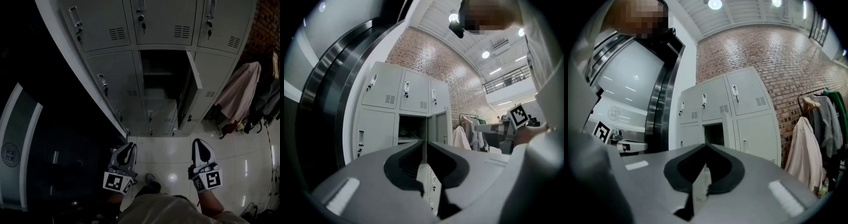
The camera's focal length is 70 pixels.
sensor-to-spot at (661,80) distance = 79.9 cm.
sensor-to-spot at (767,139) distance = 27.7 cm.
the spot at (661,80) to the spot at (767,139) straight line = 128.3 cm.
